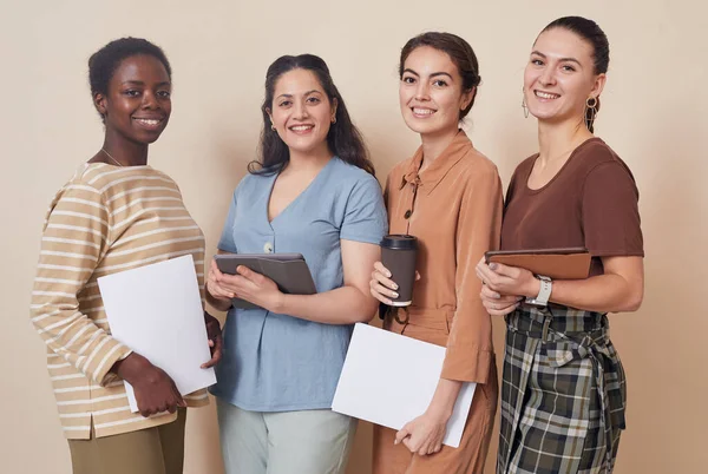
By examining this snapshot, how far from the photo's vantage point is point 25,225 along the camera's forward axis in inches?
97.9

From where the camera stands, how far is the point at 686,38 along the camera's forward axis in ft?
7.48

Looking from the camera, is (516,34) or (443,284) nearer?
(443,284)

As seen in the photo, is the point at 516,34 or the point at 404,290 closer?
the point at 404,290

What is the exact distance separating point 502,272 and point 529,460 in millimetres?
421

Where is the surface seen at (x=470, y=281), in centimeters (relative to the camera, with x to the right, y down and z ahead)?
(26, 10, 154)

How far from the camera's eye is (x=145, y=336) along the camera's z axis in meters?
1.54

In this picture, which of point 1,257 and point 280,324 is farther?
point 1,257

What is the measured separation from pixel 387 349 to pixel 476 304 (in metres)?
0.23

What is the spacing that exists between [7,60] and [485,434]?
78.6 inches

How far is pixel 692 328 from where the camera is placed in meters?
2.34

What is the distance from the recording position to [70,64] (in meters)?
2.44

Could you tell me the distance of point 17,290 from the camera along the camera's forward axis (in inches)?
98.4

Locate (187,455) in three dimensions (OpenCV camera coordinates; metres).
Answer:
(-0.64, 0.83, 2.66)

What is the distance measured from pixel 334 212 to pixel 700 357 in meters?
1.46

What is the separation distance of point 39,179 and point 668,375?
229 centimetres

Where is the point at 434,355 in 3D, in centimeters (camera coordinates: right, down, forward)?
(18, 27, 158)

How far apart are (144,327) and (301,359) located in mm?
368

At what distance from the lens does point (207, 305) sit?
2605 millimetres

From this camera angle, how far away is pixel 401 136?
2492mm

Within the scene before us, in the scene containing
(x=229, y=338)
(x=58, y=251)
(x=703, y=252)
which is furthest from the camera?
(x=703, y=252)

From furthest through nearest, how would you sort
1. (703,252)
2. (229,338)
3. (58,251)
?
(703,252), (229,338), (58,251)

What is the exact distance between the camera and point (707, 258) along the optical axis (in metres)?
2.30
